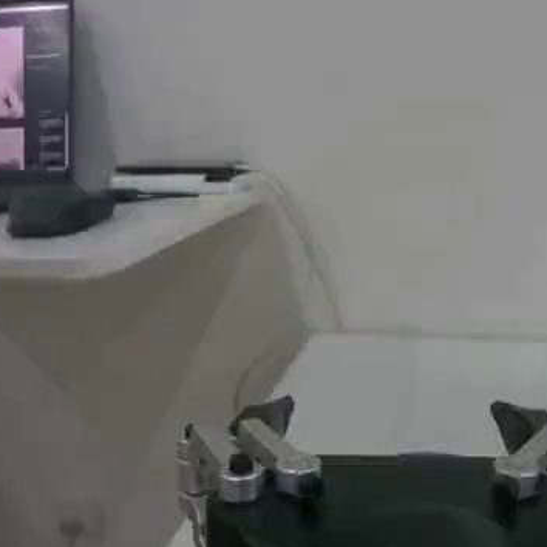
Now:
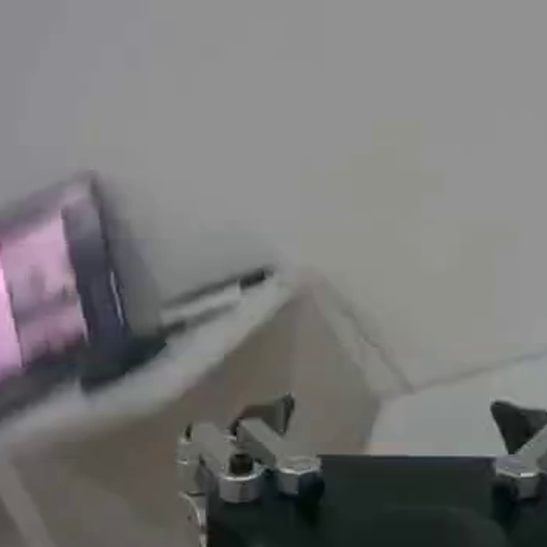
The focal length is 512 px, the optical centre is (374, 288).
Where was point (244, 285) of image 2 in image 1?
[210, 178]
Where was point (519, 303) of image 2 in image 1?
[473, 284]
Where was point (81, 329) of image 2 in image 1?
[17, 158]
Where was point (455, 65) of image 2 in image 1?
[498, 28]
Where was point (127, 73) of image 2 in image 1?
out of view
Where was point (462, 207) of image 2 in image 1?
[453, 174]
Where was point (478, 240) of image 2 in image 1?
[456, 211]
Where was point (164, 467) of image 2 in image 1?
[70, 329]
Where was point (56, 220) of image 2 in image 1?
[16, 26]
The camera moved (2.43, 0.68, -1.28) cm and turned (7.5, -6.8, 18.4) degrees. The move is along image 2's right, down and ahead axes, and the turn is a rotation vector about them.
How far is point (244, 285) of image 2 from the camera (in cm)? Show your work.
Match in image 1: (210, 178)
Lens distortion: small
Corrected for the turn = (210, 178) rotated by (-7.5, 6.8, -18.4) degrees = (261, 293)
Disparity in x = 261 - 244 = 17 px
Pixels from centre = 261 - 374 = -113 px
Depth = (focal length * move right - pixels from centre * move ahead) / disparity = (512 * 2.43 - (-113) * (-1.28)) / 17 = (1244.16 - 144.64) / 17 = 1099.52 / 17 = 64.7 cm
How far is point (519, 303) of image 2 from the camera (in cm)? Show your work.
Match in image 1: (473, 284)
Lens distortion: small
Corrected for the turn = (473, 284) rotated by (-7.5, 6.8, -18.4) degrees = (542, 309)
Disparity in x = 542 - 519 = 23 px
Pixels from centre = 542 - 374 = 168 px
Depth = (focal length * move right - pixels from centre * move ahead) / disparity = (512 * 2.43 - 168 * (-1.28)) / 23 = (1244.16 - (-215.04)) / 23 = 1459.2 / 23 = 63.4 cm
